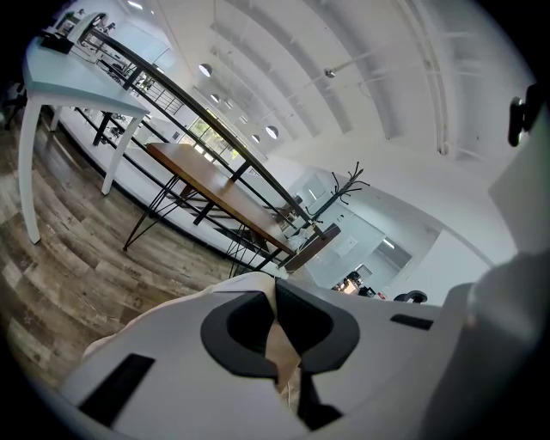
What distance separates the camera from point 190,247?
45.86 inches

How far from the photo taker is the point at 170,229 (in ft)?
3.569

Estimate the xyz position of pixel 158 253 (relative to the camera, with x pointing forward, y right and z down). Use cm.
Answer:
(82.8, -95.0, 28.9)

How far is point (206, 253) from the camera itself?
4.208 feet

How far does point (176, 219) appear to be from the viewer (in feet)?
3.800

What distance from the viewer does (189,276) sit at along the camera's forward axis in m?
0.937

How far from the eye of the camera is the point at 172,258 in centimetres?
91.6

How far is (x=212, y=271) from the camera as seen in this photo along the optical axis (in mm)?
1175

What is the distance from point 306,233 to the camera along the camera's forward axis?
128.9 centimetres

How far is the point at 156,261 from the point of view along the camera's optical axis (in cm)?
77.3

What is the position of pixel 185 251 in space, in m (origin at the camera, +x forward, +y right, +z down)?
(1.079, -0.861, 0.315)
